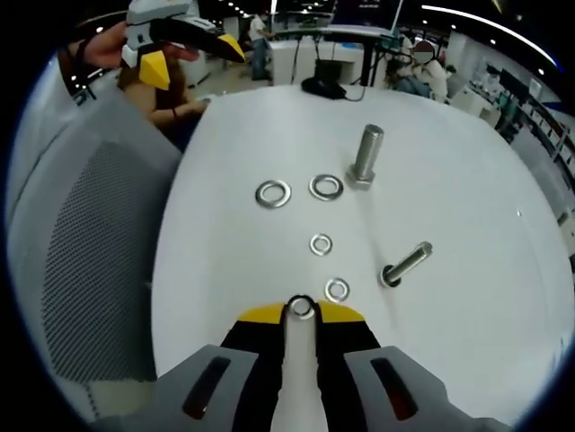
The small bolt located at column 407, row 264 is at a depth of 106 mm.
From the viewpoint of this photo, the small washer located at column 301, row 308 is 130 mm away.
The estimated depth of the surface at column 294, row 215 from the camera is 177 mm.
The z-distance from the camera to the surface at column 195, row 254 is 156 mm.
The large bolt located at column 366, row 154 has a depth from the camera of 163 mm.
